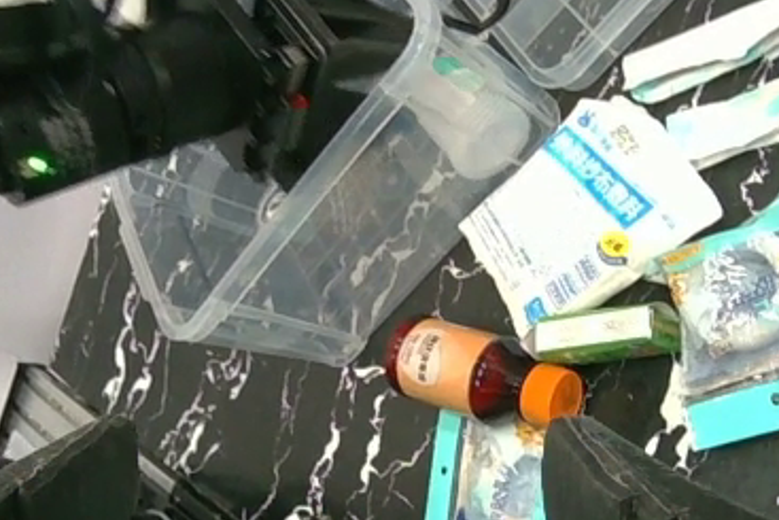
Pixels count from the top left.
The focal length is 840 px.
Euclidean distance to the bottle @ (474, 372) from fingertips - 25.3 cm
